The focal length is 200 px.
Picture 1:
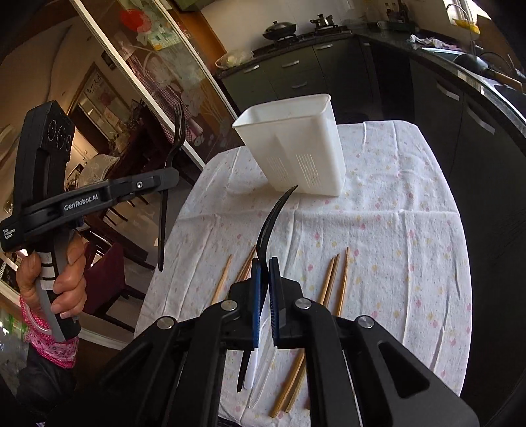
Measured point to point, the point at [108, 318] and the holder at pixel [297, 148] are 159.9 centimeters apart.
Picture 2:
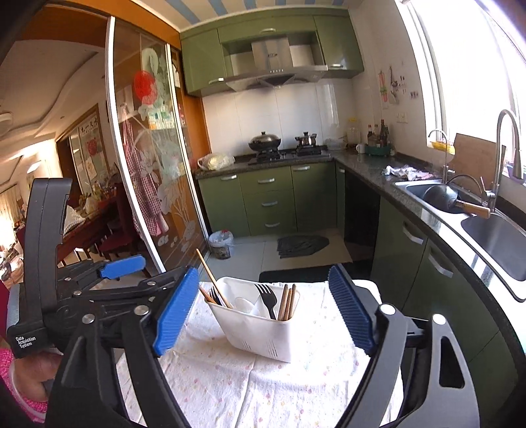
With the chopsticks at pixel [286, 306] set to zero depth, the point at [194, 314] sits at 23.0 centimeters.
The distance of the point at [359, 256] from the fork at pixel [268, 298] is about 120.5 centimeters.
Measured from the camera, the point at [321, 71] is 141.7 centimeters away.
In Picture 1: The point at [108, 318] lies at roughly 100.7 centimeters from the camera.
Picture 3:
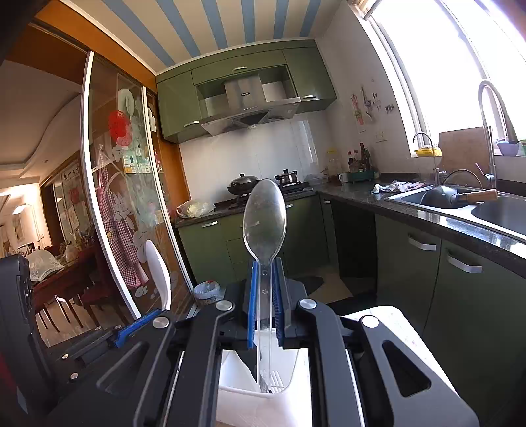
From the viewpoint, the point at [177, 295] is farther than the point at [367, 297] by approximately 47.0 centimeters.
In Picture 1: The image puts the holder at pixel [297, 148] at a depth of 26.6 centimeters.
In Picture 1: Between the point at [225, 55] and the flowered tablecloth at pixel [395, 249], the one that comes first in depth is the flowered tablecloth at pixel [395, 249].
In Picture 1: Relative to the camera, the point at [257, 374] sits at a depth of 21.0 centimeters.
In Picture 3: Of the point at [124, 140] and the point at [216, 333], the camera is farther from the point at [124, 140].
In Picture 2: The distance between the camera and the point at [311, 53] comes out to 164.6 centimeters.
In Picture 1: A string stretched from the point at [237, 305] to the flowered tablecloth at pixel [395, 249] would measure 24.3 centimeters.
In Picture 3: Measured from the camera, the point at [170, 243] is 161.1 centimeters away.
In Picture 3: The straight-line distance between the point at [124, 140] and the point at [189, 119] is 76.6 centimeters.
